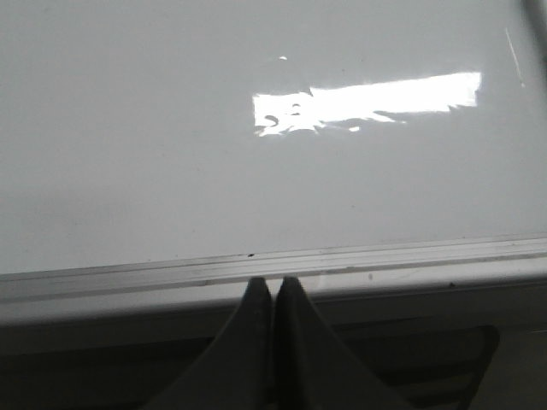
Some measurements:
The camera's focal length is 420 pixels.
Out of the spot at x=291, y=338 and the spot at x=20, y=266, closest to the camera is the spot at x=291, y=338.
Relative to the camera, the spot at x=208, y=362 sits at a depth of 0.073 metres.
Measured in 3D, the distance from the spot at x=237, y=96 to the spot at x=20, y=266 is 0.112 metres.
